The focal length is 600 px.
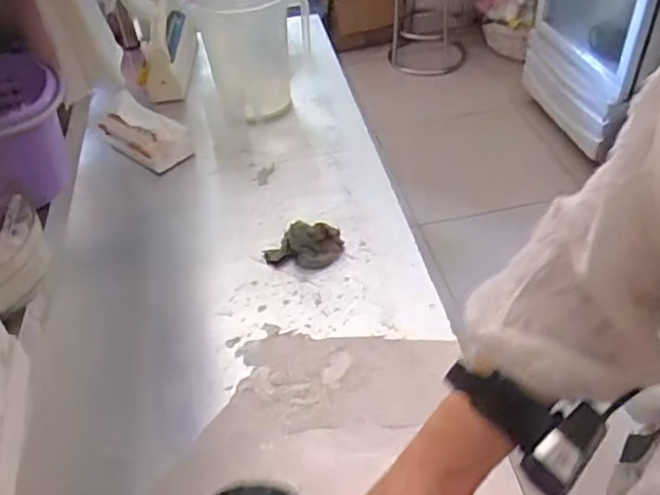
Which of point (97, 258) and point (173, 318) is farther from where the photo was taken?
point (97, 258)

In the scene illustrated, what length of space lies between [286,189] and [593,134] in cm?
205.3

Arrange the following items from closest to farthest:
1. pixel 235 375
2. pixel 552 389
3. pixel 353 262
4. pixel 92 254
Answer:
1. pixel 552 389
2. pixel 235 375
3. pixel 353 262
4. pixel 92 254

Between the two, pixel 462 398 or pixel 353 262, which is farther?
pixel 353 262

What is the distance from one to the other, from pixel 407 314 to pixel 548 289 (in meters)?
0.420

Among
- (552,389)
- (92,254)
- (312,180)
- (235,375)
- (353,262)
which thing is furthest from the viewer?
(92,254)

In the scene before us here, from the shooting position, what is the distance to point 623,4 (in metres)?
2.367

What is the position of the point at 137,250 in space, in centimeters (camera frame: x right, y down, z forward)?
(-43.0, 0.7, 132.8)

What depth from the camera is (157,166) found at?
1247mm

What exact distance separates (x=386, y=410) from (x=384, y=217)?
397 mm

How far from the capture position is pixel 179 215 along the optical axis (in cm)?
132.7

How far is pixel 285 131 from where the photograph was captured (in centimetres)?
132.8

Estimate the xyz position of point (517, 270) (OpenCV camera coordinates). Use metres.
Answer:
(0.145, 0.018, 0.471)

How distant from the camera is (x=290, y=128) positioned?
1344mm

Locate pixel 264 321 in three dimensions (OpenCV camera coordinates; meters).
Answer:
(-0.095, 0.107, 0.868)

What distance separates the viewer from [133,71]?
195.2 cm

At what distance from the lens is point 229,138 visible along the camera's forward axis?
4.380 ft

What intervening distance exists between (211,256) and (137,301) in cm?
14.7

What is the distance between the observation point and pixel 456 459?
445 millimetres

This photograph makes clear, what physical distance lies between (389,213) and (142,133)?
537mm

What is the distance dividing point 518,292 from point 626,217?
96mm

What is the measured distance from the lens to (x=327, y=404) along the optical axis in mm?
758

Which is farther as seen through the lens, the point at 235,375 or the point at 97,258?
the point at 97,258
